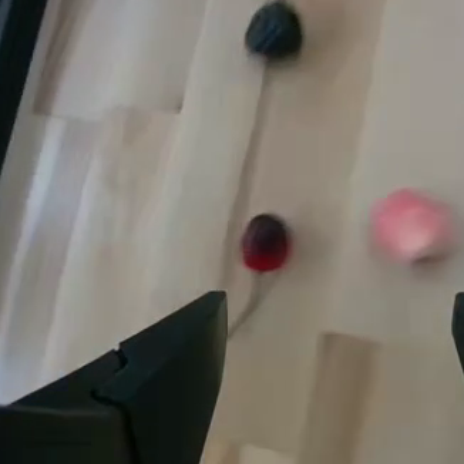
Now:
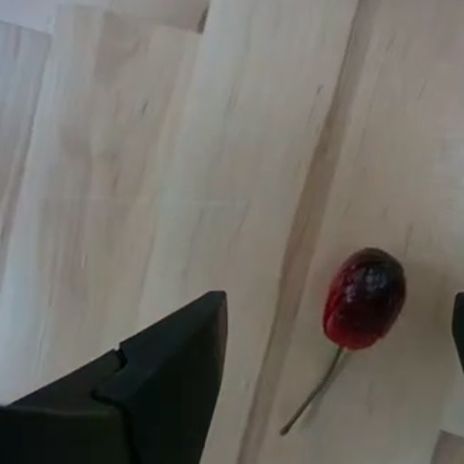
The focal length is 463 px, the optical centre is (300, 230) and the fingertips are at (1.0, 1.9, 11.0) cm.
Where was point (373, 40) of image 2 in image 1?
[271, 110]
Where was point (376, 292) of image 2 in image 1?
[268, 233]
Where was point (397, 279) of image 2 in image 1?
[283, 227]
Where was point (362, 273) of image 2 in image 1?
[258, 224]
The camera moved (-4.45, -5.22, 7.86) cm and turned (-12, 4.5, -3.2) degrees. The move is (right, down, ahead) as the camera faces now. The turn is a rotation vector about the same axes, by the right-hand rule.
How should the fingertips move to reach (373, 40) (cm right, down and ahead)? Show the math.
In image 1: (271, 110)
Lens distortion: small
Without the rotation = (271, 110) rotated by (12, -4.5, 3.2) degrees = (240, -5)
Shift in x = 240 − 373 = -133 px
Pixels from centre = 240 − 300 = -60 px
Depth = (focal length × move right − pixels from centre × move ahead) ÷ shift = (463 × (-4.45) − (-60) × 7.86) ÷ (-133) = (-2060.35 − (-471.6)) ÷ (-133) = -1588.75 ÷ (-133) = 11.9 cm
Right of the camera = (x − centre x) × depth ÷ focal length = (373 − 300) × 11.9 ÷ 463 = 1.9 cm
Down from the camera = (y − centre y) × depth ÷ focal length = (40 − 230) × 11.9 ÷ 463 = -4.9 cm
Offset = (right, down, depth) − fingertips = (1.9, -4.9, 11.9) − (1.0, 1.9, 11.0) = (0.9, -6.8, 0.9) cm
If I closed now, would that point be between the fingertips? no
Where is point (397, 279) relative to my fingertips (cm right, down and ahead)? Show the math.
In image 1: (283, 227)
Lens distortion: small
Without the rotation = (283, 227) rotated by (12, -4.5, 3.2) degrees = (248, 126)
Shift in y = 126 − 279 = -153 px
Pixels from centre = 126 − 230 = -104 px
Depth = (focal length × move down − pixels from centre × move ahead) ÷ shift = (463 × (-5.22) − (-104) × 7.86) ÷ (-153) = (-2416.86 − (-817.44)) ÷ (-153) = -1599.42 ÷ (-153) = 10.5 cm
Right of the camera = (x − centre x) × depth ÷ focal length = (397 − 300) × 10.5 ÷ 463 = 2.2 cm
Down from the camera = (y − centre y) × depth ÷ focal length = (279 − 230) × 10.5 ÷ 463 = 1.1 cm
Offset = (right, down, depth) − fingertips = (2.2, 1.1, 10.5) − (1.0, 1.9, 11.0) = (1.2, -0.8, -0.5) cm
If I closed now, would that point be between the fingertips? yes
